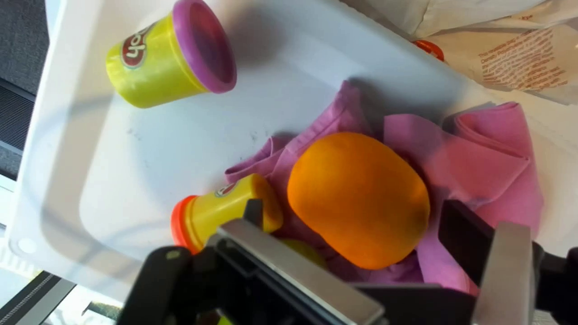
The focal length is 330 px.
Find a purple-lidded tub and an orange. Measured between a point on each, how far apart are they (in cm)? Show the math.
Purple-lidded tub: at (158, 59), depth: about 16.2 cm
Orange: at (359, 201), depth: about 14.7 cm
Gap in the image plane: about 11.7 cm
Depth gap = 16.2 - 14.7 = 1.5 cm
Distance = sqrt(gap in the image plane^2 + depth gap^2) = sqrt(11.7^2 + 1.5^2) = 11.8 cm
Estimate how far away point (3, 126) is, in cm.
115.2
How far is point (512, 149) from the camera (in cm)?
17.9
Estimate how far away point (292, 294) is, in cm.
8.2
